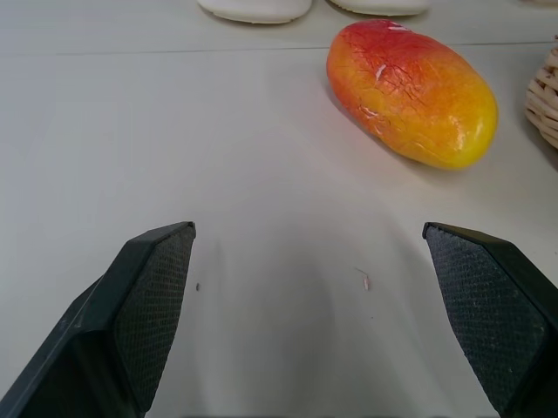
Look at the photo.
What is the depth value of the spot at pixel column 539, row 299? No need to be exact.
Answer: 0.06 m
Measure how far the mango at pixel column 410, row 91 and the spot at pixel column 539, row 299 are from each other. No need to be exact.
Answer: 0.12 m
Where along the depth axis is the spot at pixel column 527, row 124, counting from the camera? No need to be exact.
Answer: 0.21 m
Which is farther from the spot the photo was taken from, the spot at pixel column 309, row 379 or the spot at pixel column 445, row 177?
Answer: The spot at pixel column 445, row 177
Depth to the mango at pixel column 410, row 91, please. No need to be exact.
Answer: 0.16 m
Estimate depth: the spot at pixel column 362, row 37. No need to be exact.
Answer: 0.18 m
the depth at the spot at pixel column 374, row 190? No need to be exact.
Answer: 0.16 m
